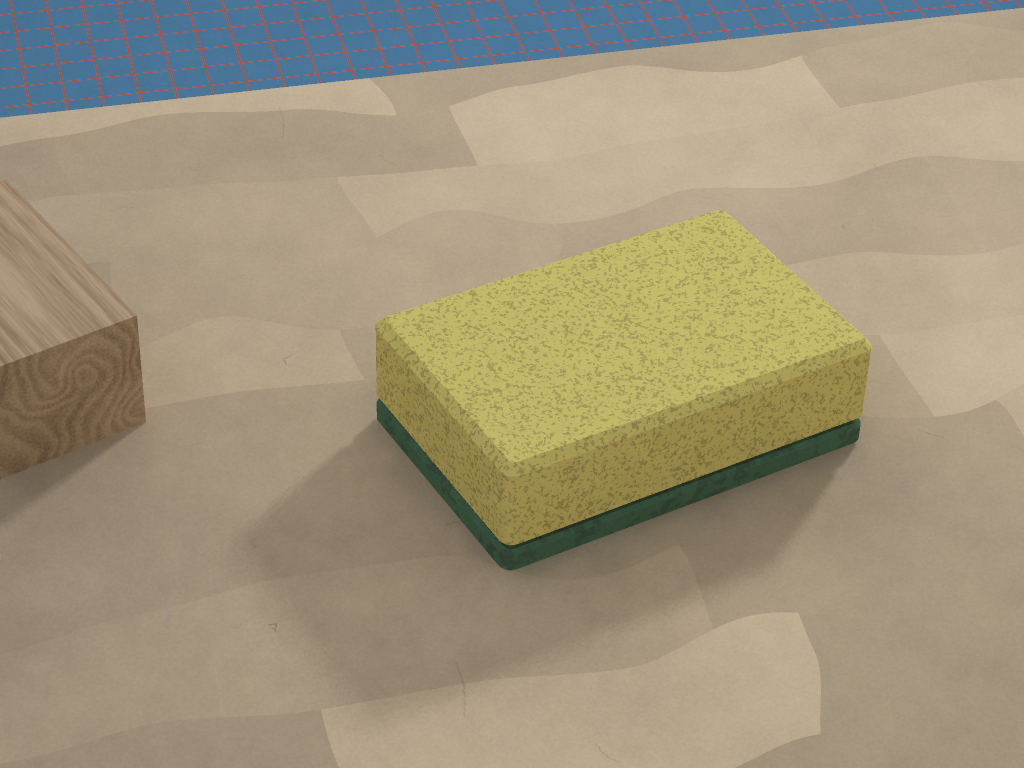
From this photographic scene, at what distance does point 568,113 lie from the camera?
26.20 inches

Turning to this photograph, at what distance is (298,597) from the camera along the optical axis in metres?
0.519

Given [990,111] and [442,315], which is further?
[990,111]

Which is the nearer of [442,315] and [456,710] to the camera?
[456,710]

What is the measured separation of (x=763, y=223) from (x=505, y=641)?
0.530 ft

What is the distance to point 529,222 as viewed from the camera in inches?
24.64

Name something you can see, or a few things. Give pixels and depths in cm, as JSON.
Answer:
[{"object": "sponge", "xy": [617, 386], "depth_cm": 53.0}]

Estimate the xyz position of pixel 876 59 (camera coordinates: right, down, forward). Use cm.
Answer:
(9.9, -8.8, 69.0)

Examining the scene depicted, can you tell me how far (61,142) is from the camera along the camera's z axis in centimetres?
64.9

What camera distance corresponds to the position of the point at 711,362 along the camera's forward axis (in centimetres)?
53.7

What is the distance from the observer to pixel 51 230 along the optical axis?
1.862ft

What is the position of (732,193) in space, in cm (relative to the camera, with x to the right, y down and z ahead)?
(5.5, -4.8, 63.8)

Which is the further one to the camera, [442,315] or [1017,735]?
[442,315]

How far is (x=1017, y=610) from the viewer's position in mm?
521

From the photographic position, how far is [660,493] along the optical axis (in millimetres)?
538

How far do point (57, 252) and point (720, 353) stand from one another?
0.148 m

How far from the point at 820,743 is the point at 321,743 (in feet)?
0.315

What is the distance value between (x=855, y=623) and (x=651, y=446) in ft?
0.181
